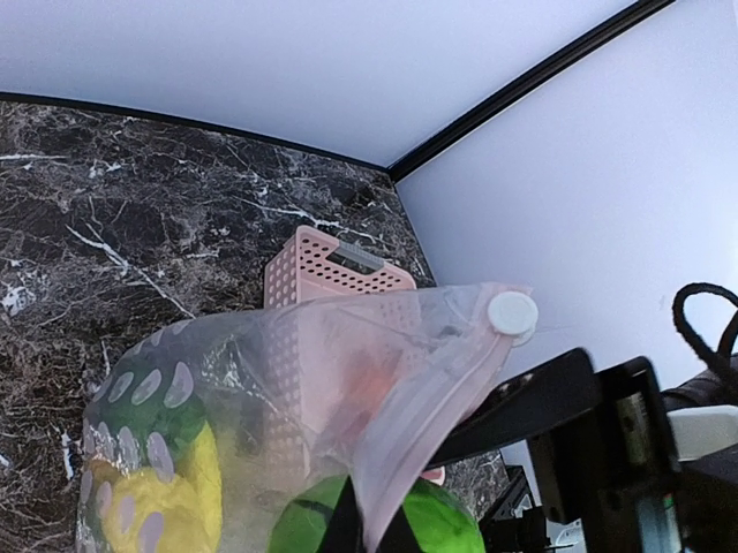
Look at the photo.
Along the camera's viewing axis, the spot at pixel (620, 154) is 605 mm out.
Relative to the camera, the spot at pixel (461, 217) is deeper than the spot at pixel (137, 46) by 468 mm.
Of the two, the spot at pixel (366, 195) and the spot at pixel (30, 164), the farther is the spot at pixel (366, 195).
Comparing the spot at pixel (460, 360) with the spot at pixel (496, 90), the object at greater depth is the spot at pixel (496, 90).
